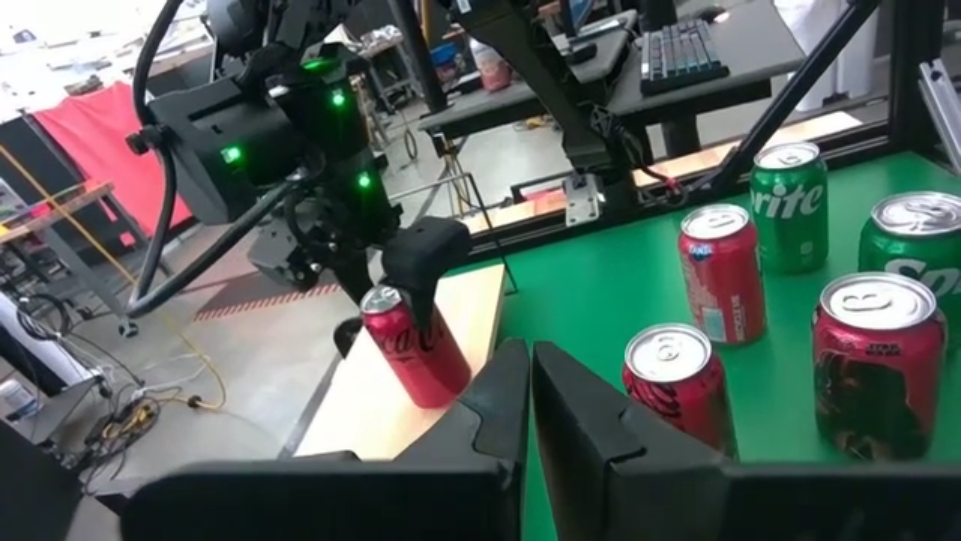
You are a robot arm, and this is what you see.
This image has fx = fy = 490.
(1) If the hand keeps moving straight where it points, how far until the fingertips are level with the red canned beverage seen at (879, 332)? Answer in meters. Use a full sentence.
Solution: Along the gripper's pointing direction, the red canned beverage seen at (879, 332) lies ahead of the fingertips by 0.152 meters.
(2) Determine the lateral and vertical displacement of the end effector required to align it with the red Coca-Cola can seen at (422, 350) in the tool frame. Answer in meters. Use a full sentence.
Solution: The in-plane displacement from the gripper axis to the red Coca-Cola can seen at (422, 350) amounts to 0.066 meters left and 0.155 meters down.
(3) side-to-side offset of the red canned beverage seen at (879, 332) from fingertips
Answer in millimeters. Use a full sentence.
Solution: The lateral move that lines the hand up with the red canned beverage seen at (879, 332) is 215 millimeters right.
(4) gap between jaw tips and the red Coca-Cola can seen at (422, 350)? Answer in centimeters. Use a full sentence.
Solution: Measured from the fingertips, the red Coca-Cola can seen at (422, 350) is 33.2 centimeters away.
